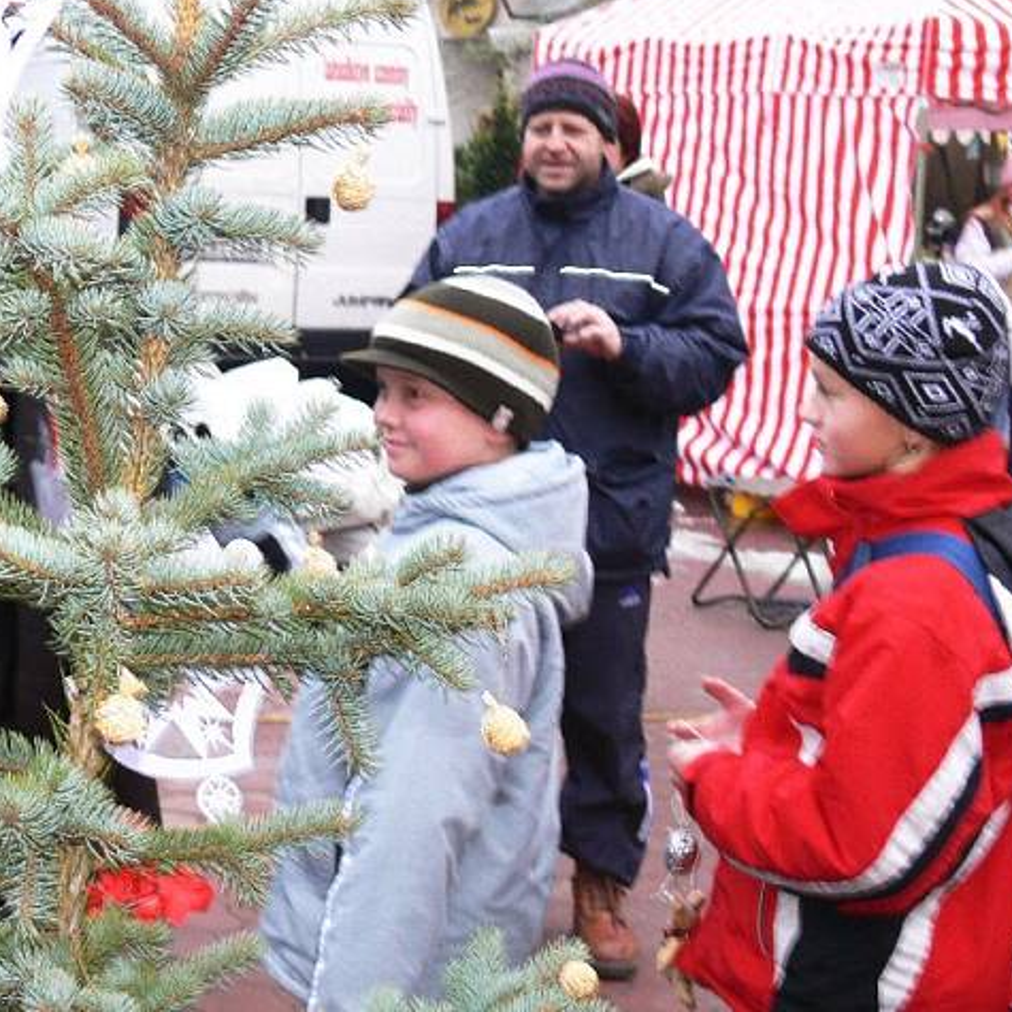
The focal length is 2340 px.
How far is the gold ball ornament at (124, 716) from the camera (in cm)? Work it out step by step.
Opposite edges: (94, 719), (148, 719)
Actual span ~ 4.0 cm
Span in pixels = 148 - 94 = 54 px
Depth = focal length * actual span / span in pixels = 2340 * 4.0 / 54 = 173.3 cm
